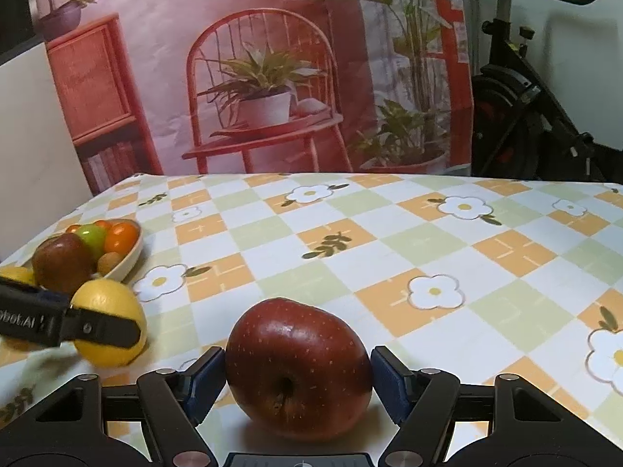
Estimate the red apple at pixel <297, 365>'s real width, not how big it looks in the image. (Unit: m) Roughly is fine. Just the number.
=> 0.06
